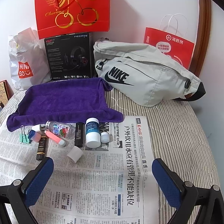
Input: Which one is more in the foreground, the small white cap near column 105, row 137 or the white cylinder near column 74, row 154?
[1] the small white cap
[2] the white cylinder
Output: [2] the white cylinder
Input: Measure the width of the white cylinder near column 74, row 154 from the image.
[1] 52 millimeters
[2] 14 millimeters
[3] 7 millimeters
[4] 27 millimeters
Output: [4] 27 millimeters
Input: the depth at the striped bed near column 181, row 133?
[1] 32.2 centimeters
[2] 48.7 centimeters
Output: [1] 32.2 centimeters
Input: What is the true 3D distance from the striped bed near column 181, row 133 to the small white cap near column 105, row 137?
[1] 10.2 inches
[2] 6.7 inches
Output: [1] 10.2 inches
